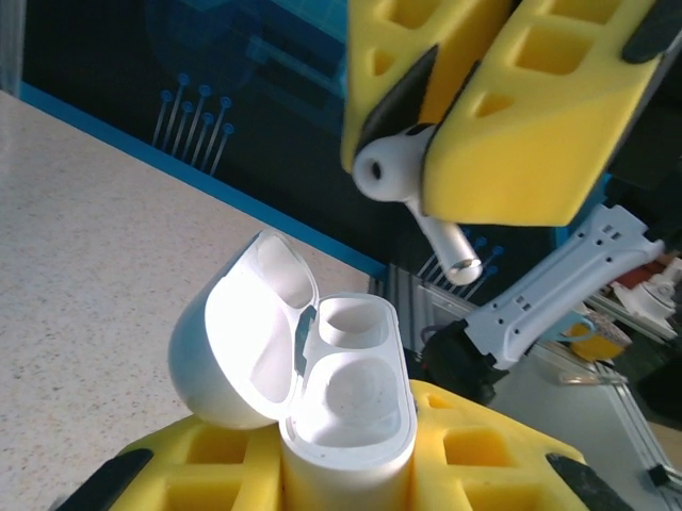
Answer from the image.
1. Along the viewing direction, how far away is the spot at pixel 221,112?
679 mm or so.
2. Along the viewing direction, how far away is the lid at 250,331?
68 mm or so.
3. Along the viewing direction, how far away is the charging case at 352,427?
67 mm or so.
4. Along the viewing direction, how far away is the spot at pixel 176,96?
675 mm or so.
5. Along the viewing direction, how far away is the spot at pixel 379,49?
78 mm or so.
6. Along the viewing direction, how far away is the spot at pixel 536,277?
428 mm or so.
